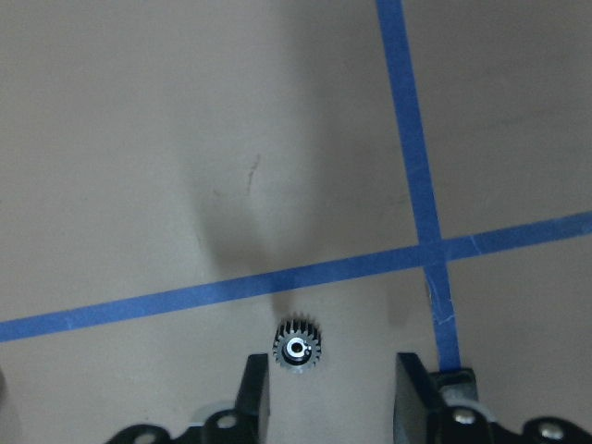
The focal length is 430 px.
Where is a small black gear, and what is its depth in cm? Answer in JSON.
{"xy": [297, 342], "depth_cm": 19.5}
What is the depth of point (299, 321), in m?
0.199
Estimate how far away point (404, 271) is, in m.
0.193
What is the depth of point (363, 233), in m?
0.191
